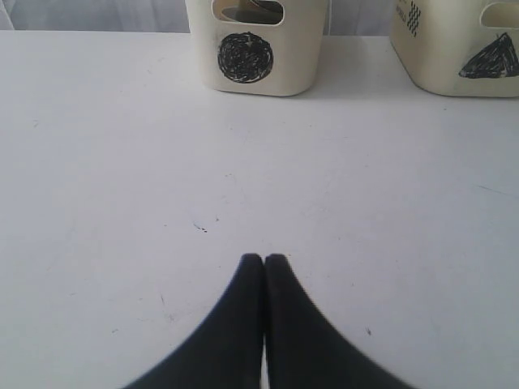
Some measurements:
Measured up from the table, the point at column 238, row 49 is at 2.6 inches.
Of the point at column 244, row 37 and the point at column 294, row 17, the point at column 294, row 17 is higher.
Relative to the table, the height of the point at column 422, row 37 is 2.6 inches.
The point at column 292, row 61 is 2.1 inches above the table.
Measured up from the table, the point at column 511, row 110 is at 0.0 inches.
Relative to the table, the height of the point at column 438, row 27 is 3.5 inches.
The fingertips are 5.5 inches off the table.
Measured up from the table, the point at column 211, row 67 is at 1.5 inches.
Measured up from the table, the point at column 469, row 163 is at 0.0 inches.
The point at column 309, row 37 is 3.1 inches above the table.
